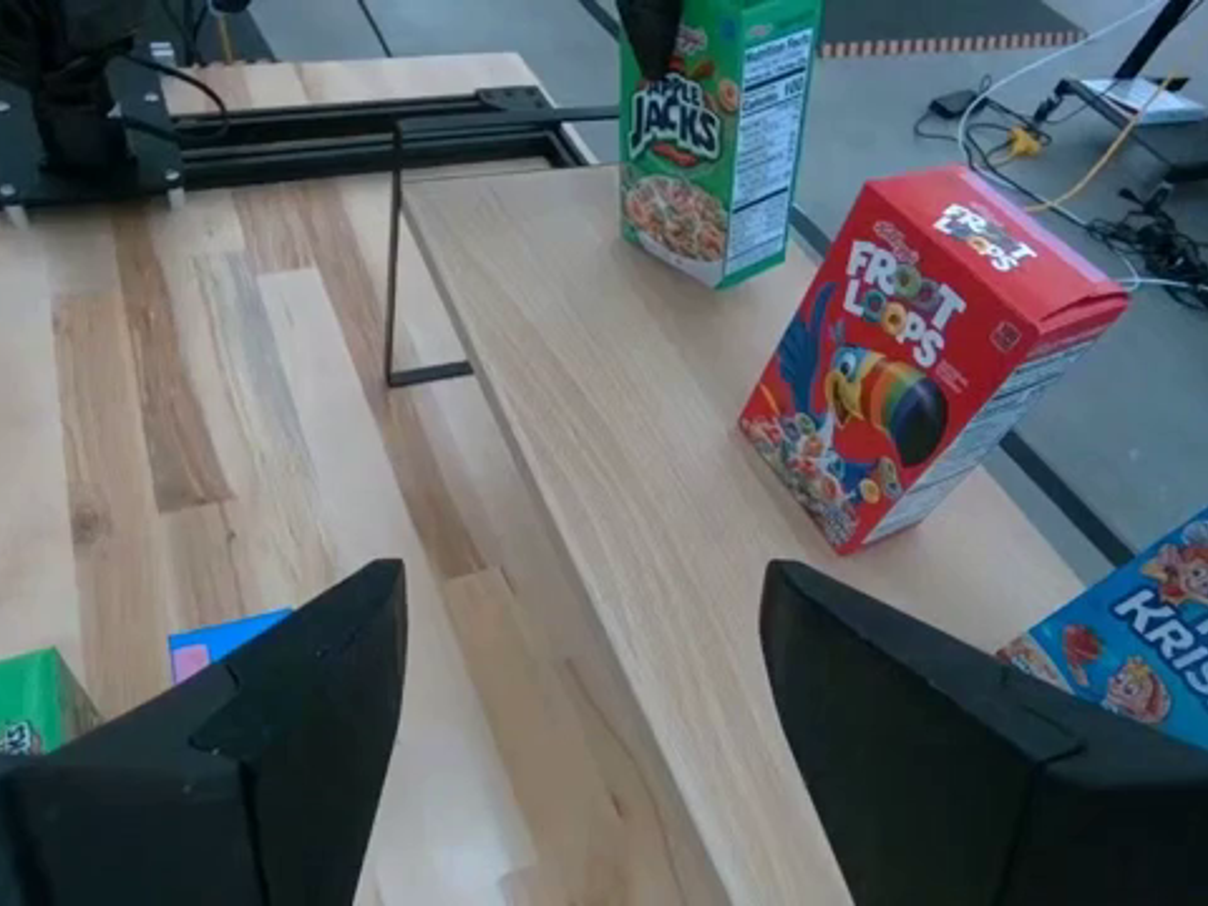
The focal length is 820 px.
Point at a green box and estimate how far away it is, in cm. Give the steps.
Pixel: (713, 122)
Endpoints: (622, 143), (799, 143)
Size in pixels = 799 - 622 = 177 px
Real size ≈ 7.7 cm
Depth = focal length * real size / size in pixels = 820 * 7.7 / 177 = 35.7 cm
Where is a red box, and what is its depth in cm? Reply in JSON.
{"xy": [952, 310], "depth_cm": 23.7}
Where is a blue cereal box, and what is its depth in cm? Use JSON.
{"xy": [1176, 643], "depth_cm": 20.5}
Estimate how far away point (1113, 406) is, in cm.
195.9
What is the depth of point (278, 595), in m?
0.423
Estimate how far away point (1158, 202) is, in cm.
251.0
